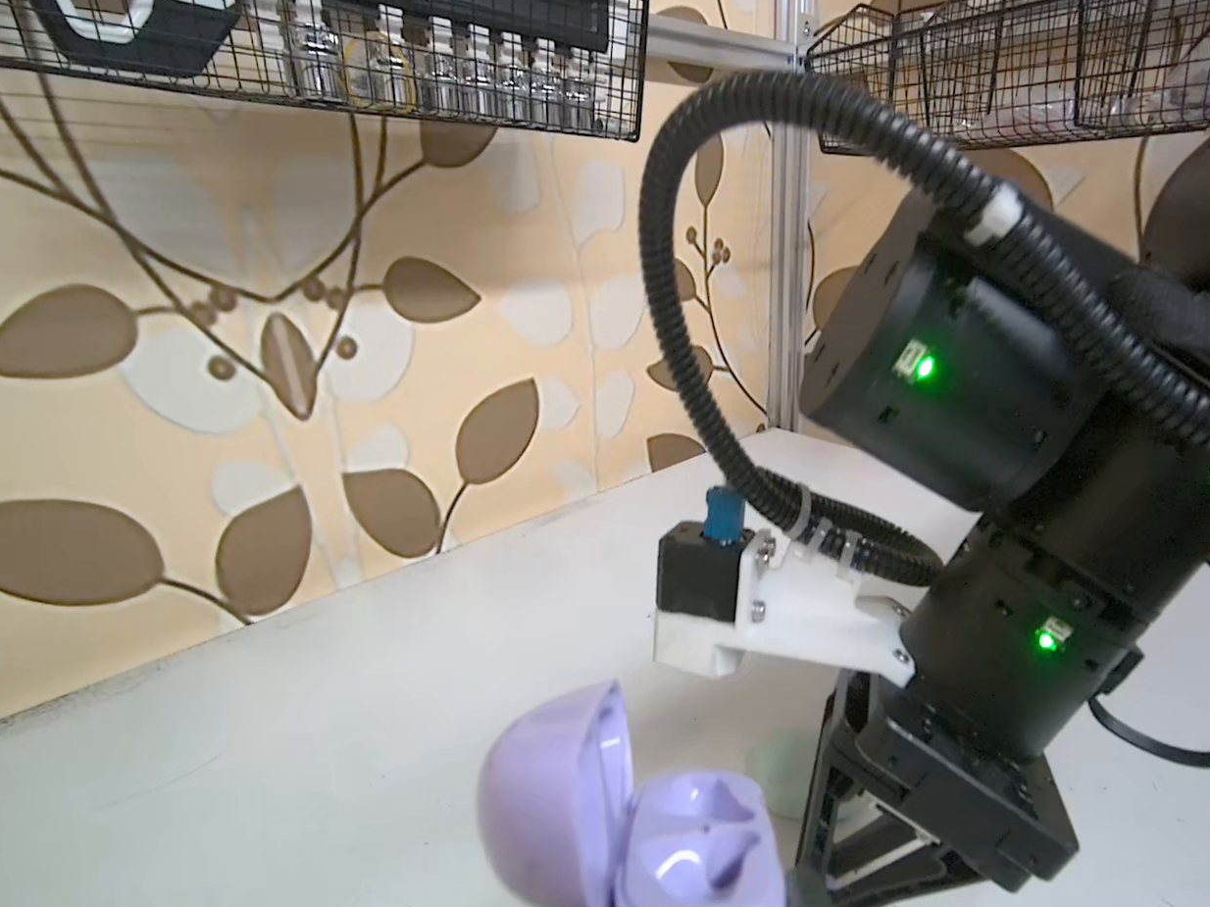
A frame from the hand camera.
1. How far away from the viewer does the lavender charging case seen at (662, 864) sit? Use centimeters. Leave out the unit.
7.9
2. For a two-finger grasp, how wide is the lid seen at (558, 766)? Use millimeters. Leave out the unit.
20
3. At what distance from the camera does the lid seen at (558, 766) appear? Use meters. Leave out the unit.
0.080
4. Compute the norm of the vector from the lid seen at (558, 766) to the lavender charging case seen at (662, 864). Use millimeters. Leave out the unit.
17
